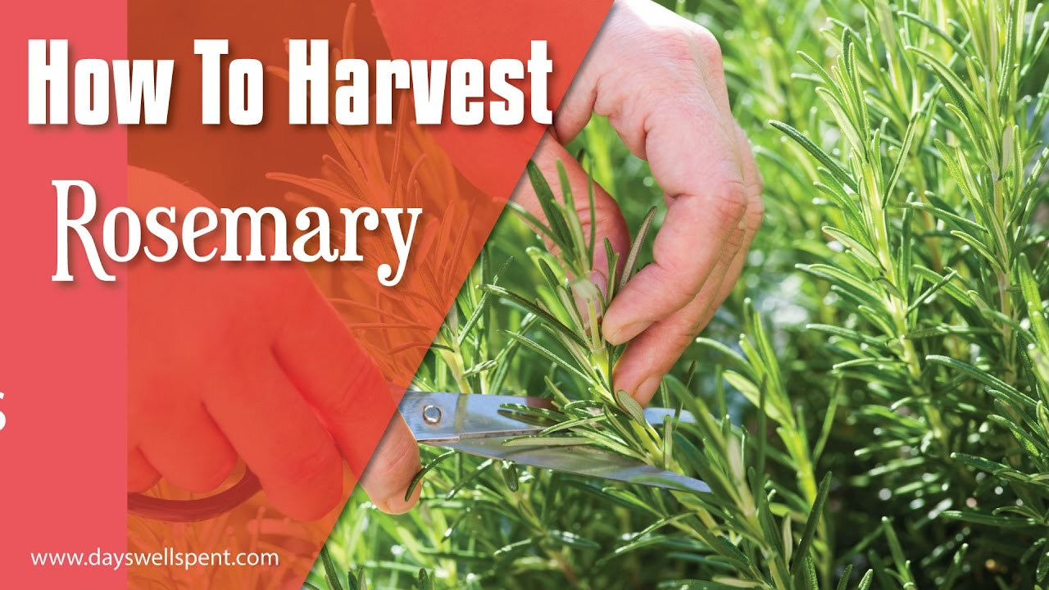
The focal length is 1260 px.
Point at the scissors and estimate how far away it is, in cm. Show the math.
Pixel: (464, 437)
Edges: (128, 496), (695, 420)
Size in the image = √((695 - 128)² + (496 - 420)²) = 572 px
Physical size ≈ 19.5 cm
Depth = focal length × physical size / size in the image = 1260 × 19.5 / 572 = 43.0 cm
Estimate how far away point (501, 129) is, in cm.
47.5
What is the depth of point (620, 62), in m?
0.443
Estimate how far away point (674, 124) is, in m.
0.425
